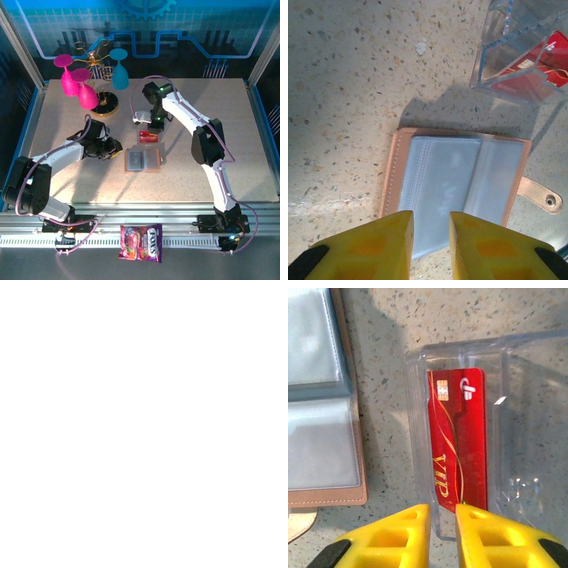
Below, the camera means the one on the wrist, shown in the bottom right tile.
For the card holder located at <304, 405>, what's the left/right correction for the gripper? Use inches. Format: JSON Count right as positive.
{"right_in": -3.5}
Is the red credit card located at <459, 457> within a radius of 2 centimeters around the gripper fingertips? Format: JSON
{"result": false}
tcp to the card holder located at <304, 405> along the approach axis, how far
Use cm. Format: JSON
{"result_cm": 7.1}
